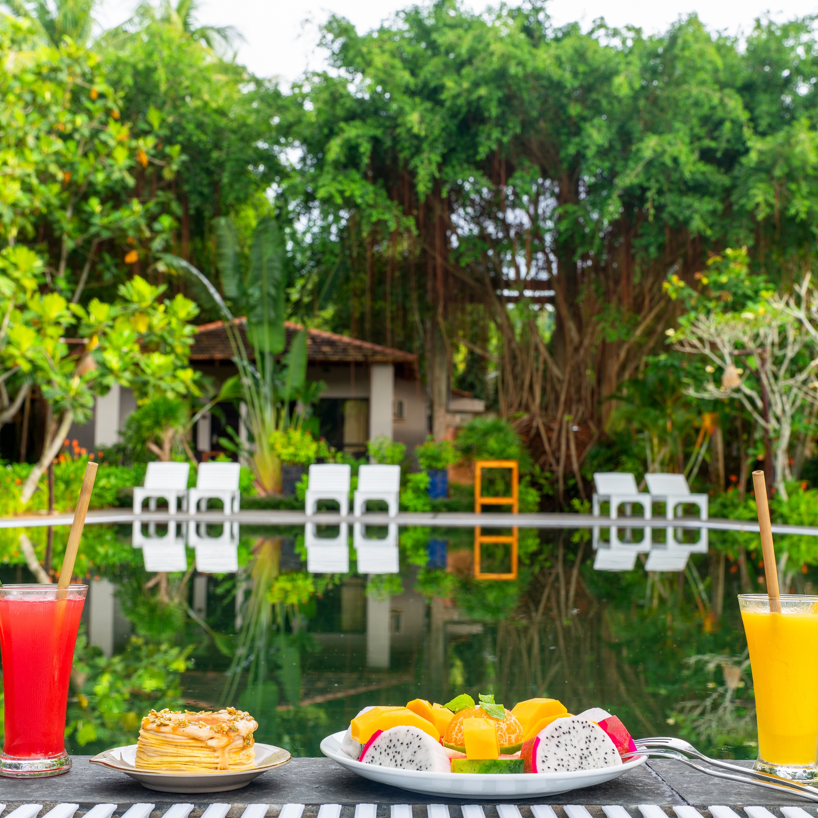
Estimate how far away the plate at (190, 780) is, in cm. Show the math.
Edge pixels: (91, 762), (291, 758)
Actual span: about 15.5 cm
Span in the image = sqrt((291 - 91)^2 + (762 - 758)^2) = 200 px
Focal length: about 1360 px
Distance = focal length * actual span / span in the image = 1360 * 15.5 / 200 = 105.4 cm
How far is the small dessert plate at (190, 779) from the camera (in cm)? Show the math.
Edge pixels: (90, 762), (291, 758)
Actual span: about 15.5 cm
Span in the image = sqrt((291 - 90)^2 + (762 - 758)^2) = 201 px
Distance = focal length * actual span / span in the image = 1360 * 15.5 / 201 = 104.9 cm
